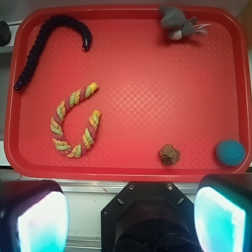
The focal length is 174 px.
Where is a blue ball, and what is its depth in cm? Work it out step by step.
Position in the image: (230, 152)
Edge pixels: (216, 153), (245, 153)
Apparent span = 245 - 216 = 29 px
Real span: about 4.3 cm
Distance = focal length * real span / apparent span = 174 * 4.3 / 29 = 25.8 cm
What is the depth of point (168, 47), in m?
0.30
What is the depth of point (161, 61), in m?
0.30
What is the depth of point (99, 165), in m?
0.29
